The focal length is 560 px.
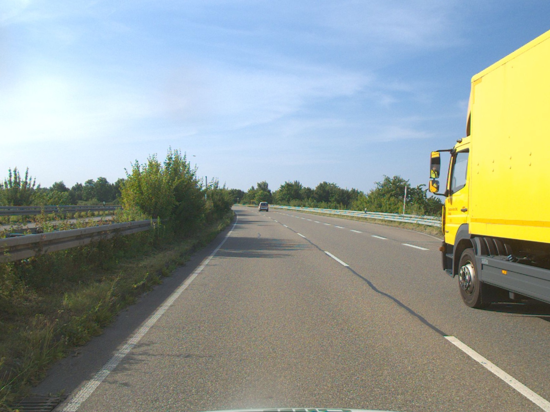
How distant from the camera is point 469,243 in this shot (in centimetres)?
873

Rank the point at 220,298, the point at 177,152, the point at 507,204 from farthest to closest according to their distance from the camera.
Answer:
the point at 177,152
the point at 220,298
the point at 507,204

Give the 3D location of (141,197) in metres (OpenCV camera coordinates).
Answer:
(-4.21, -0.27, 17.54)

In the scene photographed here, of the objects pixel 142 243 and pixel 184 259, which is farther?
pixel 142 243

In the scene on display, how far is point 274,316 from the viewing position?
7571 millimetres

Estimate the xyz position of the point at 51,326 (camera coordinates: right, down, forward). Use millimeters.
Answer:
(-2150, 1107, 5356)

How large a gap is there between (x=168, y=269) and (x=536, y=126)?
8113mm

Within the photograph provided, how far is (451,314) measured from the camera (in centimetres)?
773

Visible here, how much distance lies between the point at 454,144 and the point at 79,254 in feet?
22.3

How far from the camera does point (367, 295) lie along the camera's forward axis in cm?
944

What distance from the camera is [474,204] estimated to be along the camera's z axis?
27.9ft

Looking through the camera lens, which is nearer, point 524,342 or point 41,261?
point 524,342

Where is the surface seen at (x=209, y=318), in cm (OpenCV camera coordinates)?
(-87, 143, 743)

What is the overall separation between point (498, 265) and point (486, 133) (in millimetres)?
1922

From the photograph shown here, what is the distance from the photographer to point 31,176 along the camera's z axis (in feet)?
145

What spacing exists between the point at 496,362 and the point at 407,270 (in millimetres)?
7726

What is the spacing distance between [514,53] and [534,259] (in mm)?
2485

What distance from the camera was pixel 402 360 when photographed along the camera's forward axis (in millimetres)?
5490

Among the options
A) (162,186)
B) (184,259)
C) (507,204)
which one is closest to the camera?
(507,204)

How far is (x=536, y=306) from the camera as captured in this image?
6924 mm

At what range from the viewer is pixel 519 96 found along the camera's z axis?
22.3ft

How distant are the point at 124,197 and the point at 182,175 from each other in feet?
9.27

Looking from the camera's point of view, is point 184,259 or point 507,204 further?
point 184,259
